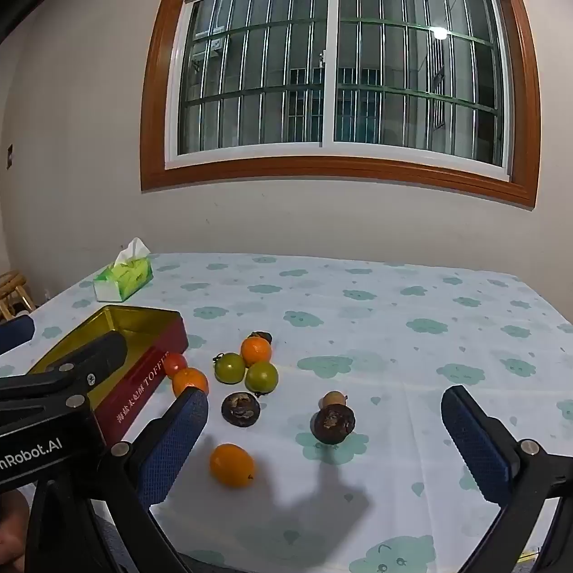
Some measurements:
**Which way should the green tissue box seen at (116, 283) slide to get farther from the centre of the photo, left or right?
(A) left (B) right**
(A)

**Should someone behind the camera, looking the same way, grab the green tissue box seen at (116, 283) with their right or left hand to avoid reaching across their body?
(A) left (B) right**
(A)

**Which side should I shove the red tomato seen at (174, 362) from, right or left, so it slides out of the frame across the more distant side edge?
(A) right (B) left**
(B)

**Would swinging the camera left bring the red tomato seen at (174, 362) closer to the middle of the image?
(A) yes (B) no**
(A)

